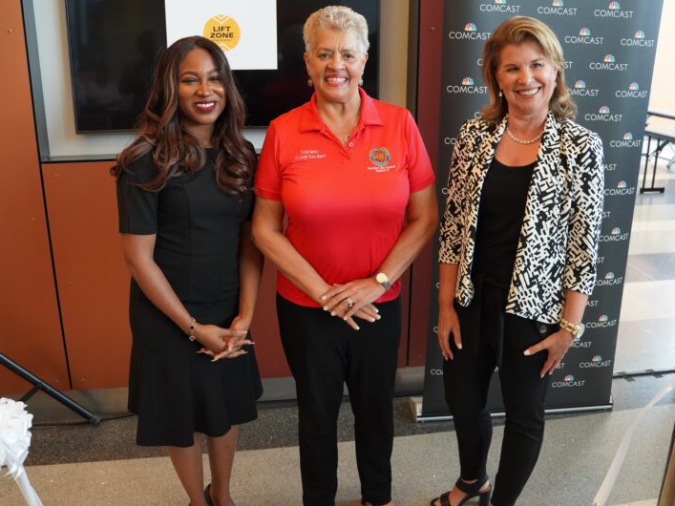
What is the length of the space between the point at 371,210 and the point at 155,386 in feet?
2.86

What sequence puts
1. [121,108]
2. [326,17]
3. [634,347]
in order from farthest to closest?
[634,347], [121,108], [326,17]

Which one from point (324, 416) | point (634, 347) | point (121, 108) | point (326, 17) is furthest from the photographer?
point (634, 347)

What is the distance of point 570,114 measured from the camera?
2.04 m

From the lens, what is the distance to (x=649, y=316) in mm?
4464

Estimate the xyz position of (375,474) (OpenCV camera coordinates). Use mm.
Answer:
(138, 798, 2404)

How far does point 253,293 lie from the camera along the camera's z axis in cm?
220

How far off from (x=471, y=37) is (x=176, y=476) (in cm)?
216

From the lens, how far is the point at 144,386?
2.10 m

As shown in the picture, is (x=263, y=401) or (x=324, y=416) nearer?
(x=324, y=416)

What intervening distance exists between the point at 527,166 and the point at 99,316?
2.17 meters

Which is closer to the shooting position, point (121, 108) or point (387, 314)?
point (387, 314)

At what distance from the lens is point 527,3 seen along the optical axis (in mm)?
2640

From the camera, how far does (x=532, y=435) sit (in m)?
2.20

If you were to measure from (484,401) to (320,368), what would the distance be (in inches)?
24.3

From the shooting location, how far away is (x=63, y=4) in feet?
9.22

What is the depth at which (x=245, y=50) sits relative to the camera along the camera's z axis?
9.55ft

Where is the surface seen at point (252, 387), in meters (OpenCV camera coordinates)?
(-0.29, 0.46, 2.32)

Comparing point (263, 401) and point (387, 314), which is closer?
point (387, 314)

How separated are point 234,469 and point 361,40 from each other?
6.09 ft

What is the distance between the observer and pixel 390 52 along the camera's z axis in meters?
3.02

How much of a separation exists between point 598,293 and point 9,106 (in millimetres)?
2717

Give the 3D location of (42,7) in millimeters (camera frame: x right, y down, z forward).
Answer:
(-1224, -1021, 2792)
